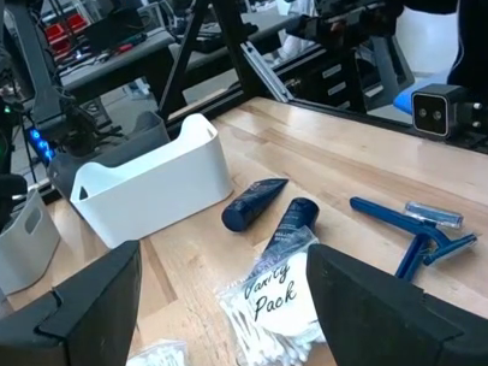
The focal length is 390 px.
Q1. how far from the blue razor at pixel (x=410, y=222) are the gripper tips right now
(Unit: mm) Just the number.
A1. 242

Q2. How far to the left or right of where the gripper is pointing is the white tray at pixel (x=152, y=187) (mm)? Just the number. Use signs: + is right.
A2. -52

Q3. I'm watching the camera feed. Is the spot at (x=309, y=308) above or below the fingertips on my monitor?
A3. below

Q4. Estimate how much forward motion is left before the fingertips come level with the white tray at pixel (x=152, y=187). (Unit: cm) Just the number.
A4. 30.6

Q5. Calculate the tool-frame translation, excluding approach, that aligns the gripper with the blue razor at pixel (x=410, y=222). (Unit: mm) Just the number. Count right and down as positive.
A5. (157, 67)

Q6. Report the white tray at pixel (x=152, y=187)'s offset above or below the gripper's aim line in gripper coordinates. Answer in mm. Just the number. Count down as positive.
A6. 87

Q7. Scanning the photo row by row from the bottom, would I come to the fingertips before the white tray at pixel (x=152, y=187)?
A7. yes

